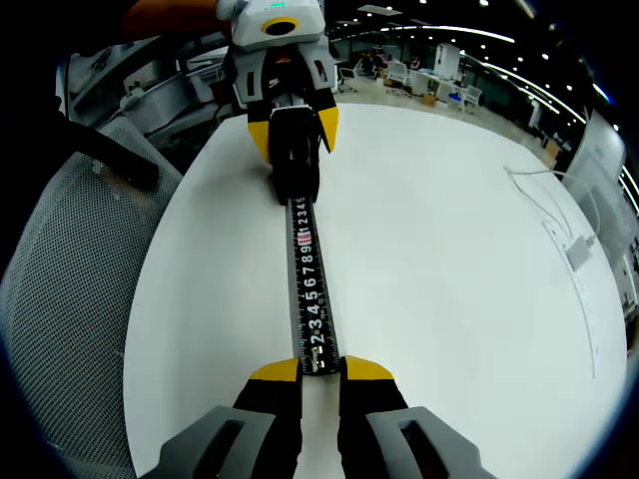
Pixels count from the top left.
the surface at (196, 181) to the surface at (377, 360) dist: 29.7 cm.
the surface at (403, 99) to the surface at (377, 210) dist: 382.7 cm.
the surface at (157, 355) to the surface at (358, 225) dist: 21.1 cm.
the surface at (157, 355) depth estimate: 11.8 cm.
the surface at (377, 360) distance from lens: 12.4 cm.
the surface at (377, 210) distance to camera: 19.6 cm.
